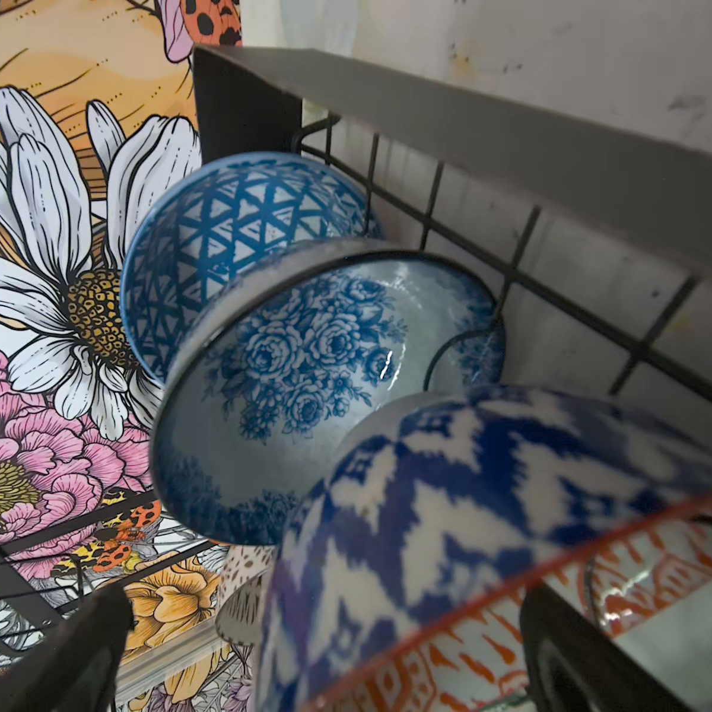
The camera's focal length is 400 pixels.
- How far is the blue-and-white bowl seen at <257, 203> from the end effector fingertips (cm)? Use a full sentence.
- From the end effector fingertips to the blue-and-white bowl seen at <257, 203> it is 14.4 cm.
